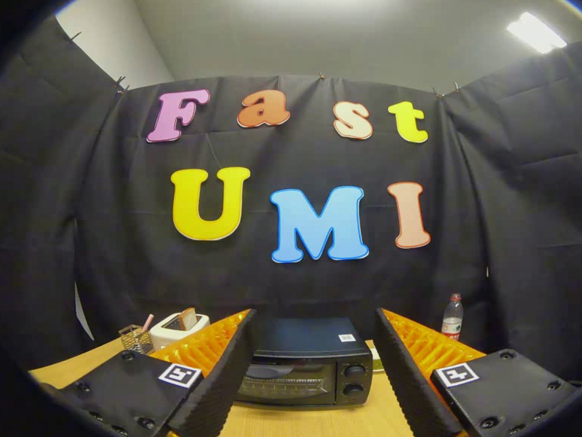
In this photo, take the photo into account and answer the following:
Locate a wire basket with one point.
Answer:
[135, 339]

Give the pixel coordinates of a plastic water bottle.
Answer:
(452, 318)

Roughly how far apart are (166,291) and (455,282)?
112.9 centimetres

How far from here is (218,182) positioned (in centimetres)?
91.9

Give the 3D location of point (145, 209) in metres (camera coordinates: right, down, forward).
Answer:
(-0.594, -0.039, 0.881)

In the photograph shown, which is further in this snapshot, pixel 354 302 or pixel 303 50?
pixel 303 50

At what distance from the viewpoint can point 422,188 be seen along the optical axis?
93.2cm

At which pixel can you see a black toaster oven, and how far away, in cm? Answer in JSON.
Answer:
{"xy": [306, 372], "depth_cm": 34.7}

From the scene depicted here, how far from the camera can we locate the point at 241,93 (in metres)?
1.03

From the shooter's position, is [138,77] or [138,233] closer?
[138,233]

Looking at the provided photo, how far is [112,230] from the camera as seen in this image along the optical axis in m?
0.85

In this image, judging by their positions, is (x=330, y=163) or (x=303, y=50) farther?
(x=303, y=50)

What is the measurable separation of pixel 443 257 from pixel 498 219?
291mm

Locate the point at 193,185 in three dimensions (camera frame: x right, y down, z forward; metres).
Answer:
(-0.385, -0.145, 0.913)

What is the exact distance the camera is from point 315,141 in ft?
3.20

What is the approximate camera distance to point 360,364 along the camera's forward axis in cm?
33.8

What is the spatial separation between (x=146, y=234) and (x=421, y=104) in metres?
1.49

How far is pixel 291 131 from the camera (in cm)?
98.6

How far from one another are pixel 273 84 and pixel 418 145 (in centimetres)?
78.1

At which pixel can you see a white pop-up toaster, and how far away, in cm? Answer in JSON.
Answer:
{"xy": [173, 331], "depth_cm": 48.3}

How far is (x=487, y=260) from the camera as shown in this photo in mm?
734
